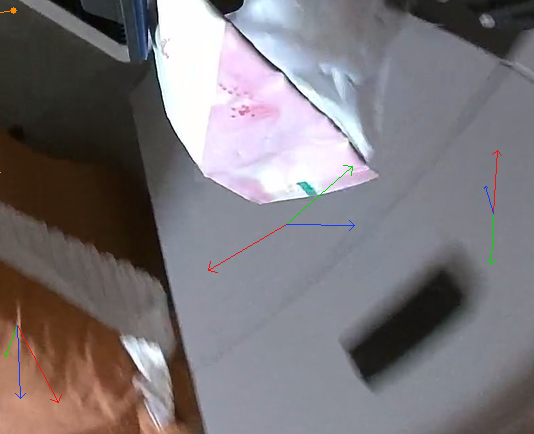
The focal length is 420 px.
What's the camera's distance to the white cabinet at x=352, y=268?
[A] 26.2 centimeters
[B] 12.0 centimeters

A

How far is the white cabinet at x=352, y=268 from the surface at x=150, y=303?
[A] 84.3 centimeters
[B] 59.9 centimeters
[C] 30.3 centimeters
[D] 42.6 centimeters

C

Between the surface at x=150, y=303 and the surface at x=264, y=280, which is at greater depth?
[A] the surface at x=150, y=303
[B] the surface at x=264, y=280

A

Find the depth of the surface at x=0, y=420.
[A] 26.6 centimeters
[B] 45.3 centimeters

B

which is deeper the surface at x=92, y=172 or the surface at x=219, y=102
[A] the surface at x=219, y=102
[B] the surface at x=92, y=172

B

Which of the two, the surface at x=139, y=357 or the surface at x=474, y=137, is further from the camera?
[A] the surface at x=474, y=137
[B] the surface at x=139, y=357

B

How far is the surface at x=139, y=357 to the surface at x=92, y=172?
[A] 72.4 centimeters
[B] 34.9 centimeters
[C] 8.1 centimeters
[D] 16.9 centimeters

B

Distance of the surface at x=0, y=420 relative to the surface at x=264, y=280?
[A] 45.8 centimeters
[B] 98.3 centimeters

A

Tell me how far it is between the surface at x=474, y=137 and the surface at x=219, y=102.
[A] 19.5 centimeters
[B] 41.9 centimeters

A

